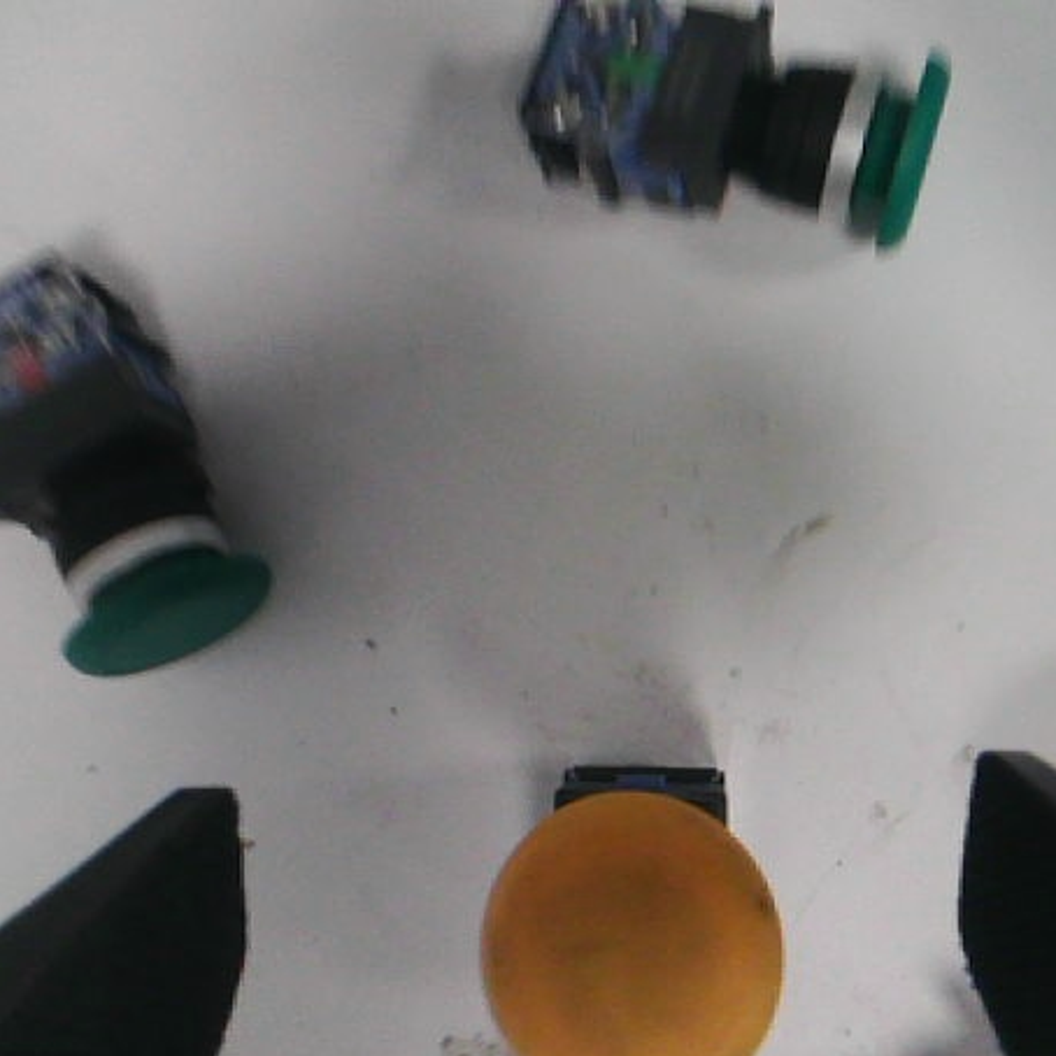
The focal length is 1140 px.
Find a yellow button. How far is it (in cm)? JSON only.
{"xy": [633, 924], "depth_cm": 14.6}
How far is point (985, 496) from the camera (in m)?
0.23
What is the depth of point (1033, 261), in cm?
23.9
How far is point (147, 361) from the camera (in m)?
0.24
